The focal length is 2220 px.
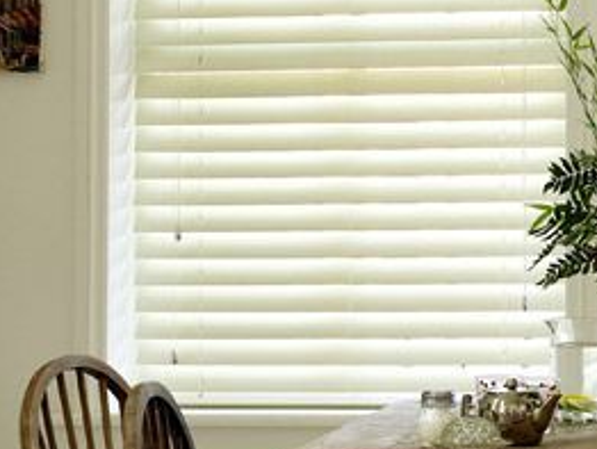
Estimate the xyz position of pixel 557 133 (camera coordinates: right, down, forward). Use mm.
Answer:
(571, -201, 4879)

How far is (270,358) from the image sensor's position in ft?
16.3

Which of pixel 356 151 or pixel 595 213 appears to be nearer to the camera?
pixel 595 213

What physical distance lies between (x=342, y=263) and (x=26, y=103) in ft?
2.60

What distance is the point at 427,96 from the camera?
16.2 feet

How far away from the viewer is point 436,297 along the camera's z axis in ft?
16.2

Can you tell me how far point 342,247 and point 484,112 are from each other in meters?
0.44

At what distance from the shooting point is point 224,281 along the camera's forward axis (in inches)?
197

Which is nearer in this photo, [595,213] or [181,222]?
[595,213]

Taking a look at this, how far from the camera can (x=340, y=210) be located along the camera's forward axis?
4.96 meters

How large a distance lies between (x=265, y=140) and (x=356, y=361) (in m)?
0.54

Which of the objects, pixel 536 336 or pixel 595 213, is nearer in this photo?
pixel 595 213

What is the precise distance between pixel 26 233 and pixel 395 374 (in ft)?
2.89

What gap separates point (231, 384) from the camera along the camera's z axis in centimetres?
500

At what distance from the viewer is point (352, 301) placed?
496 cm

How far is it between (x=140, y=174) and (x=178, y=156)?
0.33 ft

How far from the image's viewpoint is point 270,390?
499cm

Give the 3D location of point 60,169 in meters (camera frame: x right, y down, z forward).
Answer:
(-0.53, -0.12, 4.94)

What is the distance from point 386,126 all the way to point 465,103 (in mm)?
185

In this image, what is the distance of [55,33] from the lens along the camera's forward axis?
194 inches

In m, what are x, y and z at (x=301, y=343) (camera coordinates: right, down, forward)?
(0.01, 0.27, 4.99)
